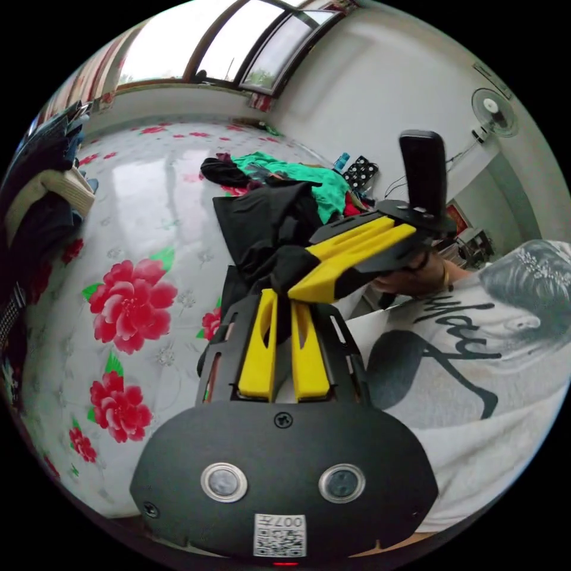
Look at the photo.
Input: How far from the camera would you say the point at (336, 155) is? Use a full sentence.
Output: From the viewpoint of this photo, the point at (336, 155) is 1.280 meters away.
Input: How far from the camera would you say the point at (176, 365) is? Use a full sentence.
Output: From the viewpoint of this photo, the point at (176, 365) is 0.249 meters away.
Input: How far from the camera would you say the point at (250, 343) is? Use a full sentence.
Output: From the viewpoint of this photo, the point at (250, 343) is 0.079 meters away.
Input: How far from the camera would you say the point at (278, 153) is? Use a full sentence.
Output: From the viewpoint of this photo, the point at (278, 153) is 1.027 meters away.
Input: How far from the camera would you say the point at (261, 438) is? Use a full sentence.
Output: From the viewpoint of this photo, the point at (261, 438) is 0.040 meters away.
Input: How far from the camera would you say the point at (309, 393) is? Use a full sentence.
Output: From the viewpoint of this photo, the point at (309, 393) is 0.060 meters away.
